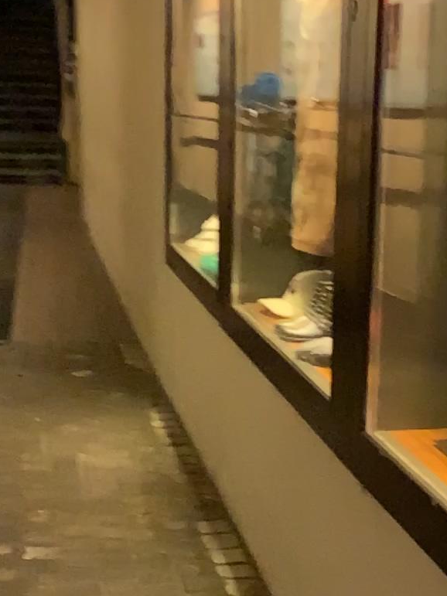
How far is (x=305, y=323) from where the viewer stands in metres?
2.49

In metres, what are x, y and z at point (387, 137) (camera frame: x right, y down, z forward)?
(0.28, -0.27, 2.12)

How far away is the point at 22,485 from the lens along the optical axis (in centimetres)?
381

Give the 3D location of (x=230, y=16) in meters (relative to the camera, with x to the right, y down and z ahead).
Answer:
(0.02, -0.79, 3.54)

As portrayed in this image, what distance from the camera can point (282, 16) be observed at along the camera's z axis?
10.2 feet

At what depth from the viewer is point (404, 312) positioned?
2163 millimetres

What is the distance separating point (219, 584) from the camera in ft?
10.2

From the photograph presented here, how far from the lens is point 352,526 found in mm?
2173

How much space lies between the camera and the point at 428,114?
2092 mm

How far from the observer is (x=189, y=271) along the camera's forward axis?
3.99 m

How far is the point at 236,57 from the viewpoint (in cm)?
350
